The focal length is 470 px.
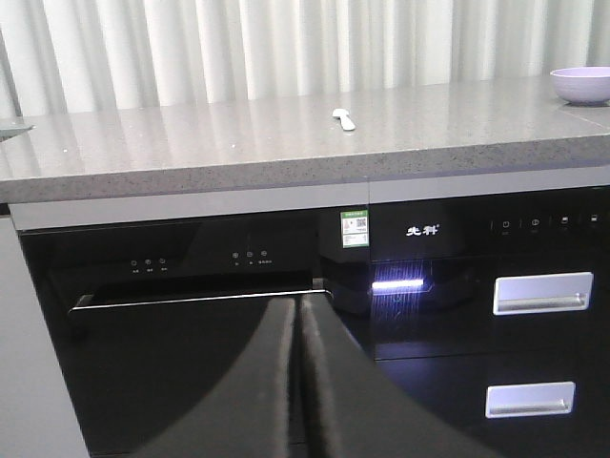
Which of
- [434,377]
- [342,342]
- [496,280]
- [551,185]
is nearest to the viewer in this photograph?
[342,342]

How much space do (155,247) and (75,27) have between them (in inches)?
33.20

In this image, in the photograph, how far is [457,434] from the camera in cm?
6.4

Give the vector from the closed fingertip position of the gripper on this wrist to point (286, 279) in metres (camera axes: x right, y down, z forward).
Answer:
(-0.012, 0.091, 0.711)

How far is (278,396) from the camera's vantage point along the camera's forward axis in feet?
0.25

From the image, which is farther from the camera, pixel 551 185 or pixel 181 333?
pixel 181 333

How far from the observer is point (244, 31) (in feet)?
4.21

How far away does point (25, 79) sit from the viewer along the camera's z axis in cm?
135.8

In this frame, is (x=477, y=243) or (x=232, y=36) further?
(x=232, y=36)

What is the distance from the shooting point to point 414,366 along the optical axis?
90.1 centimetres

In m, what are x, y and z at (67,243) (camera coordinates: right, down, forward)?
(-0.378, 0.056, 0.802)

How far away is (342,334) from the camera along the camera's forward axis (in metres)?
0.10

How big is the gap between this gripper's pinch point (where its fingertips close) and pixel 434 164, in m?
0.66

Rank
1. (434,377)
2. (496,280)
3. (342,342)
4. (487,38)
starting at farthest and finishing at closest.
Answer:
1. (487,38)
2. (434,377)
3. (496,280)
4. (342,342)

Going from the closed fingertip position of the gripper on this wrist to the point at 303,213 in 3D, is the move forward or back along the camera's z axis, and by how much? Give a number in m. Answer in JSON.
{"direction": "forward", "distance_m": 0.664}

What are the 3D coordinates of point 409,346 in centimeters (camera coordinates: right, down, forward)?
(21.6, 25.3, 88.4)

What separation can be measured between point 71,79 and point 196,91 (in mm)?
347

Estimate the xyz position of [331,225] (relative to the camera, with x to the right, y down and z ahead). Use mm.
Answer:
(64, 26, 793)

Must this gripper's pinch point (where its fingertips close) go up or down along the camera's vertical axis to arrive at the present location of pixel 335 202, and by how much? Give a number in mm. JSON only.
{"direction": "up", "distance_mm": 42}

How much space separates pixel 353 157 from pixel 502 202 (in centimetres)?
25.9

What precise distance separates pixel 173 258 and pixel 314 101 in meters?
0.60

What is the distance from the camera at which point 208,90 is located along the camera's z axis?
52.85 inches

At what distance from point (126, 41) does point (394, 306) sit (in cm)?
103.7

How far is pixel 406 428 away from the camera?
0.07 metres

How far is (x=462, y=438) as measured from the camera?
0.06 metres

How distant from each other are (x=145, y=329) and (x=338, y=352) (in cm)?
84.1

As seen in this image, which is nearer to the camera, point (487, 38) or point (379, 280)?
point (379, 280)
